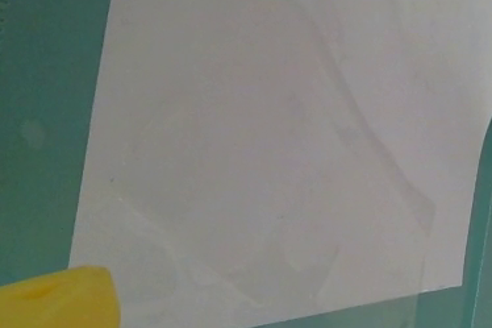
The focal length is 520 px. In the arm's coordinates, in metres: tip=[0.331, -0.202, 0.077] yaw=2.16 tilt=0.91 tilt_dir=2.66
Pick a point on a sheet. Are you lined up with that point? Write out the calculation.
Sheet: at (294, 87)
Going straight down, the gripper lands at: (145, 224)
Error right in the picture ≈ 0.055 m
Error up in the picture ≈ 0.035 m
Picture right, in the arm's axes = (cos(yaw), sin(yaw)) = (cos(2.16), sin(2.16)) = (-0.556, 0.831)
Picture up, in the arm's axes = (-sin(yaw), cos(yaw)) = (-0.831, -0.556)
Move = error right · picture right + error up · picture up = 0.055 · (-0.556, 0.831) + 0.035 · (-0.831, -0.556) = (-0.060, 0.026) m
Goal = tip + move = (0.331, -0.202) + (-0.060, 0.026) = (0.271, -0.176) m
Length of the move = √((-0.060)² + 0.026²) = 0.065 m
Lined up (within 0.02 m)? 0.065 ≥ 0.02, so no
